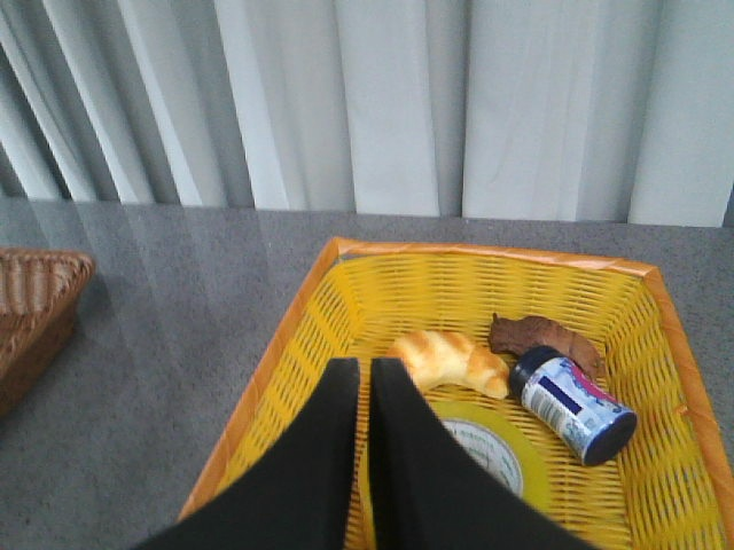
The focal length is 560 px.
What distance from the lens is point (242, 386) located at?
48.3 cm

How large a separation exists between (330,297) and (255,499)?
425 mm

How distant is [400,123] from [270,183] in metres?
0.189

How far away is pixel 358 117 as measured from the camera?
0.639 metres

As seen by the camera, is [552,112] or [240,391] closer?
[240,391]

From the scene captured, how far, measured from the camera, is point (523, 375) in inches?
16.25

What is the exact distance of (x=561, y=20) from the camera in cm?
52.7

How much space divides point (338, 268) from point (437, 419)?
0.427 metres

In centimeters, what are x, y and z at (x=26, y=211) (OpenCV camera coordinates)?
(-45.1, -6.7, 76.4)

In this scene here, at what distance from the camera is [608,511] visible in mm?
362

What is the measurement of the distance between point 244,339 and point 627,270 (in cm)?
34.5

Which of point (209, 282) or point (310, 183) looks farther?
point (310, 183)

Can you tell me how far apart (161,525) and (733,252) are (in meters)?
0.585

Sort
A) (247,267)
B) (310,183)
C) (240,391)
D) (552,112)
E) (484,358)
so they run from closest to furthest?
1. (484,358)
2. (240,391)
3. (552,112)
4. (247,267)
5. (310,183)

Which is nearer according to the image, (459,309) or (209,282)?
(459,309)

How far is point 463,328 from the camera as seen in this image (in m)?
0.506

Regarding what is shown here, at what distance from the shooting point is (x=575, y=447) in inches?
14.73

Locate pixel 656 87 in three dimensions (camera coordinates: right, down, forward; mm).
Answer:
(287, -171, 558)

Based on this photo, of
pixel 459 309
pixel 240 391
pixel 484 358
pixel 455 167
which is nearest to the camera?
pixel 484 358

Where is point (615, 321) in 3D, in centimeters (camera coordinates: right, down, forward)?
(21.3, 5.0, 48.0)

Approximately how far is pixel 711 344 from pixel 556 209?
0.734 ft

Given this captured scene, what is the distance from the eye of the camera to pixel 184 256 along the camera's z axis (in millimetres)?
652

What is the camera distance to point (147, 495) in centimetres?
40.5
